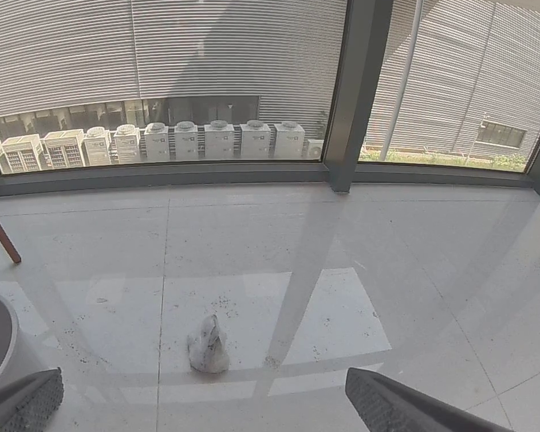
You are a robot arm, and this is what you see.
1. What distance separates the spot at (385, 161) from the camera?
134.5 cm
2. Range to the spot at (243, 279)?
78.8 cm
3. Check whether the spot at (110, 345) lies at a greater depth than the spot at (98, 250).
no
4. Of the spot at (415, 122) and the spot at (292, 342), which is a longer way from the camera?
the spot at (415, 122)
